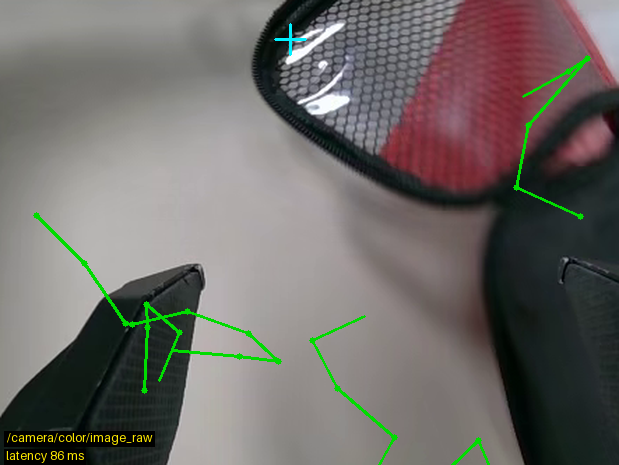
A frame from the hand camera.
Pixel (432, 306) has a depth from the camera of 22.7 centimeters.
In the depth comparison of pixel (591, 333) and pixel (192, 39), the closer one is pixel (591, 333).
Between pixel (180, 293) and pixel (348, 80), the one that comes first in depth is pixel (180, 293).
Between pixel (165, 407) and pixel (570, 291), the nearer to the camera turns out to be pixel (165, 407).
